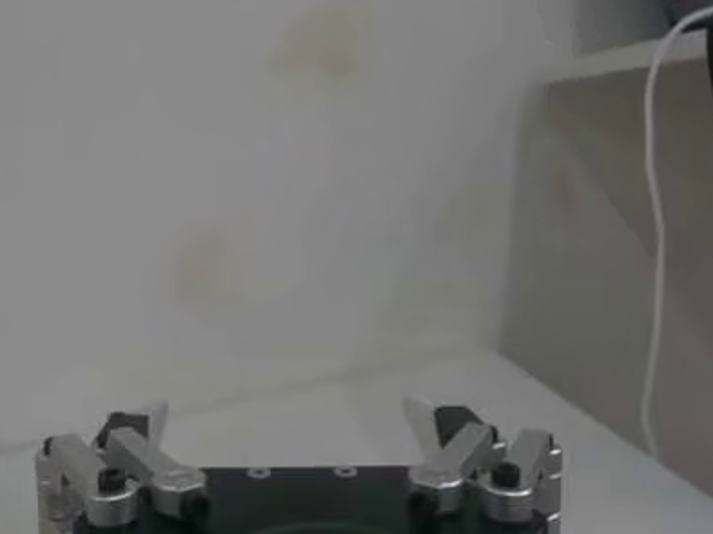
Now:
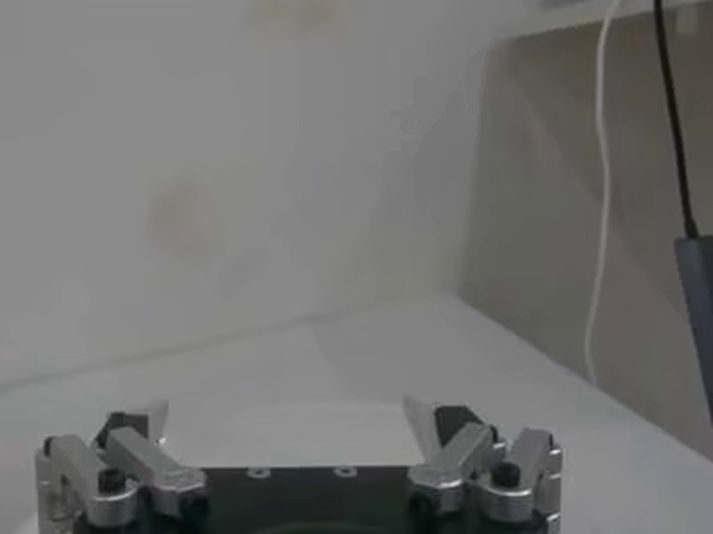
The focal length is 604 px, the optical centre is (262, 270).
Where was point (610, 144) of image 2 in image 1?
[659, 192]
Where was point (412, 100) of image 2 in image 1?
[446, 151]
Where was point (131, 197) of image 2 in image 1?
[156, 253]
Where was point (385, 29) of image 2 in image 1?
[416, 80]
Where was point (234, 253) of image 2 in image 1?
[262, 310]
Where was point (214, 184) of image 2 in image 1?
[241, 239]
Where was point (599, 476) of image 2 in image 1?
out of view
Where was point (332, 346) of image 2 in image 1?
[365, 409]
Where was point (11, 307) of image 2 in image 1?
[34, 366]
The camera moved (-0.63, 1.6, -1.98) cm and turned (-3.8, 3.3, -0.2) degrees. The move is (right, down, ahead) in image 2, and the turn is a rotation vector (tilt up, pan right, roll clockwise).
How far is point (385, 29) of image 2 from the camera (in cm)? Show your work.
Match in image 1: (416, 80)
Lens distortion: small
Without the rotation = (416, 80) rotated by (3.8, -3.3, 0.2) degrees = (383, 38)
Disparity in y = 38 − 29 = 9 px, too small to triangulate
Depth by eye ≈ 54.8 cm
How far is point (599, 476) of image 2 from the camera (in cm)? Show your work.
Match in image 1: out of view, so can't triangulate
Depth by eye ≈ 33.6 cm
